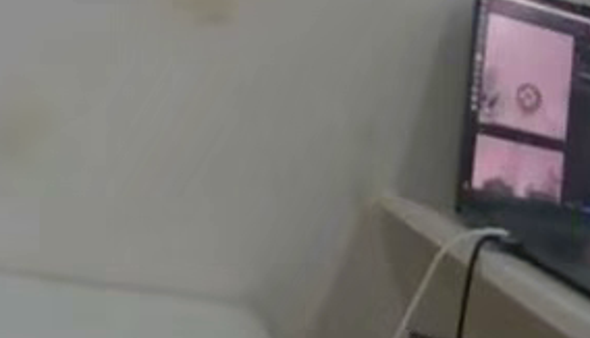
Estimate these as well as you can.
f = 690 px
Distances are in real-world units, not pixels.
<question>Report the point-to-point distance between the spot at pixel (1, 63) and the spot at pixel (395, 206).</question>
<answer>43 cm</answer>
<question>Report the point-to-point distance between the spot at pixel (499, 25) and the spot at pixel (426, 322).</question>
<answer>33 cm</answer>
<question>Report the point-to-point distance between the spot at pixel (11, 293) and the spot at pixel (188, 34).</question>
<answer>30 cm</answer>
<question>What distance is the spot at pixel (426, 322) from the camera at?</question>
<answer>65 cm</answer>
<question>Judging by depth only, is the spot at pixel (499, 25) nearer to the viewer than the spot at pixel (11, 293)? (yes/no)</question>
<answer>no</answer>
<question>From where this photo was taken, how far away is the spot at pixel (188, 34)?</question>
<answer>69 cm</answer>
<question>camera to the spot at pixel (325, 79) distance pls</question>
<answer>74 cm</answer>
